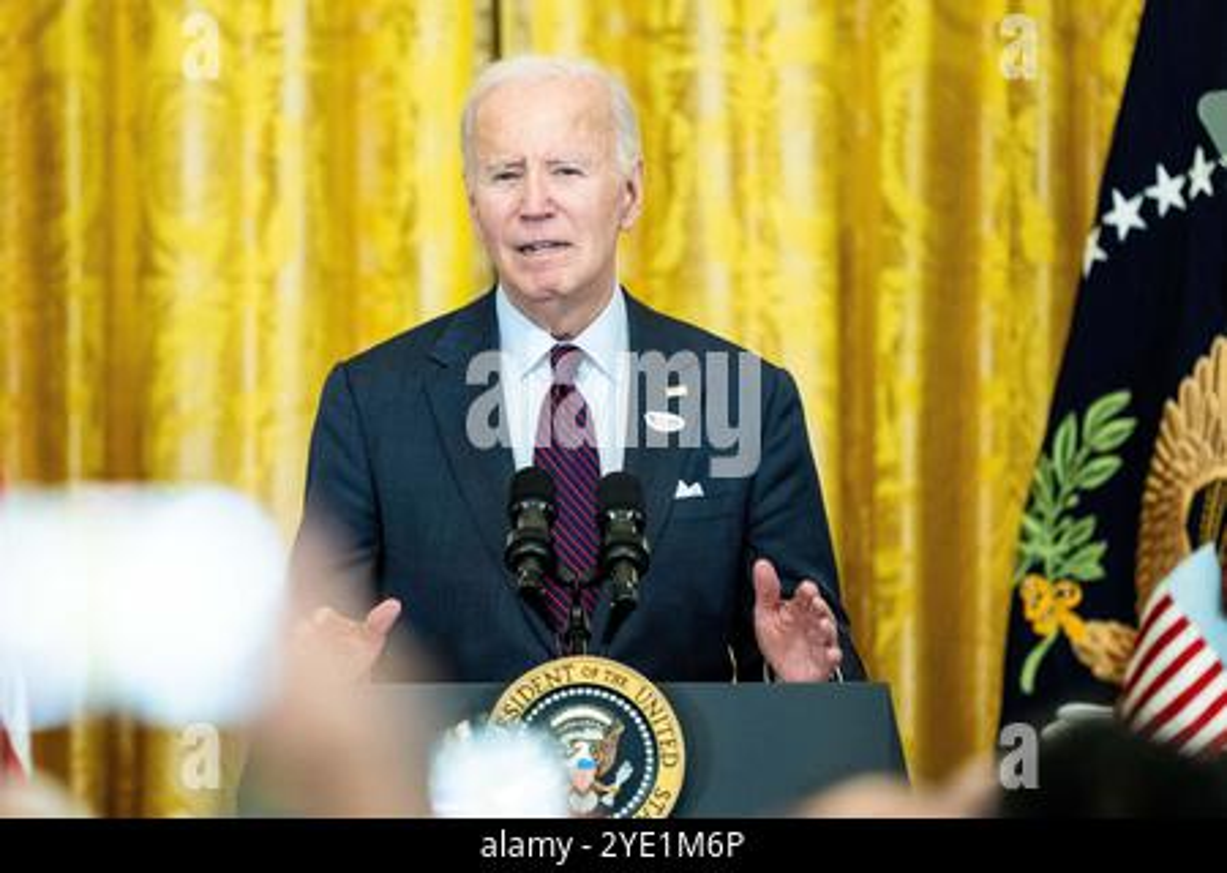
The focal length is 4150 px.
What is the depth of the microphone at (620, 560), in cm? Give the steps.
Edges: (618, 471), (624, 619)
Actual span across the line of sight: about 17.5 cm
Span in the image = sqrt((624 - 618)^2 + (619 - 471)^2) = 148 px
Depth = focal length * actual span / span in the image = 4150 * 17.5 / 148 = 490.7 cm
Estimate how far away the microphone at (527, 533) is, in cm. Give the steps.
Edges: (531, 466), (530, 601)
Actual span across the line of sight: about 15.9 cm
Span in the image = sqrt((531 - 530)^2 + (601 - 466)^2) = 135 px
Depth = focal length * actual span / span in the image = 4150 * 15.9 / 135 = 488.8 cm
